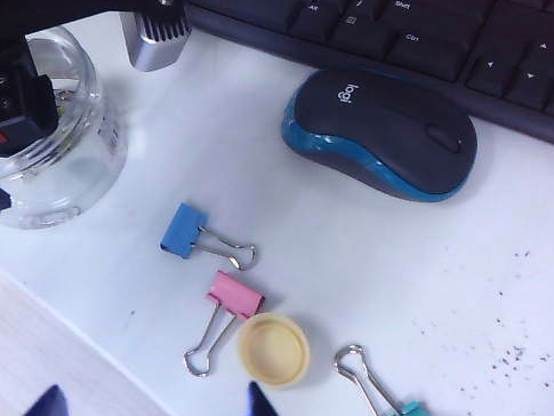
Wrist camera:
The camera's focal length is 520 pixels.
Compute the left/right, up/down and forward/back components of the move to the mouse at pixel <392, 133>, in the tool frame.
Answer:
9.4 centimetres to the right; 2.6 centimetres down; 16.7 centimetres forward.
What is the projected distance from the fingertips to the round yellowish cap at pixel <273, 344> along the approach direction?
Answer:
10.7 centimetres.
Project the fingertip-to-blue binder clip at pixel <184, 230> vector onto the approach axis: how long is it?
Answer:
15.8 centimetres.
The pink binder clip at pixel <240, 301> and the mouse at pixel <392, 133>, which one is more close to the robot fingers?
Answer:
The pink binder clip.
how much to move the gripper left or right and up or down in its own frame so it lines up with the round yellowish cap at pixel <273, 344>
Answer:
3.7 centimetres to the right; 10.7 centimetres down.
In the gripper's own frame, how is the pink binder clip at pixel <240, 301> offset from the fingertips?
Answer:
2.2 centimetres to the right; 9.5 centimetres down; 12.3 centimetres forward.
